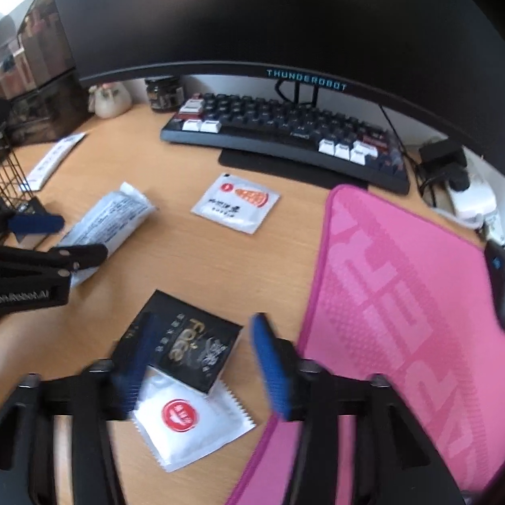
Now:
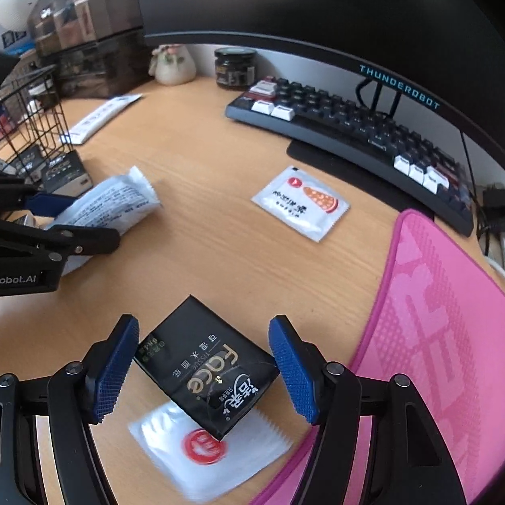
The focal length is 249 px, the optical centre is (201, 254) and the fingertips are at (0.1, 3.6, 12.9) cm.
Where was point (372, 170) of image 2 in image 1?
[298, 159]
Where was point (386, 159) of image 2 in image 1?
[311, 146]
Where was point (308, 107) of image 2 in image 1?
[233, 116]
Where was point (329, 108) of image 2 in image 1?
[252, 112]
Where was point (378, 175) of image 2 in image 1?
[304, 162]
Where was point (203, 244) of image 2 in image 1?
[156, 257]
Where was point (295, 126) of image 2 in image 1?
[223, 136]
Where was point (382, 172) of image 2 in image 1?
[308, 158]
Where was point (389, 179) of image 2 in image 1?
[316, 163]
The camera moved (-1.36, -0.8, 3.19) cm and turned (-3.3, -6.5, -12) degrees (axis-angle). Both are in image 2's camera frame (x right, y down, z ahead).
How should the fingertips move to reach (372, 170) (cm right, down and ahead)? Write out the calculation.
In image 1: (298, 159)
Lens distortion: too large to triangulate
Depth by eye ≈ 19.2 cm
Right of the camera ≈ 16.8 cm
Down from the camera ≈ -8.2 cm
Offset = (right, down, depth) - fingertips = (16.8, -8.2, 19.2) - (0.1, 3.6, 12.9) = (16.7, -11.8, 6.3) cm
If I closed now, would that point be between the fingertips? no
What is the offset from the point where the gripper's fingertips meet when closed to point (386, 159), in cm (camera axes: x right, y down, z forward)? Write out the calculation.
In image 1: (311, 146)
Lens distortion: too large to triangulate
Depth by eye ≈ 18.1 cm
Right of the camera ≈ 18.3 cm
Down from the camera ≈ -9.4 cm
Offset = (right, down, depth) - fingertips = (18.3, -9.4, 18.1) - (0.1, 3.6, 12.9) = (18.2, -13.0, 5.2) cm
If I closed now, would that point be between the fingertips? no
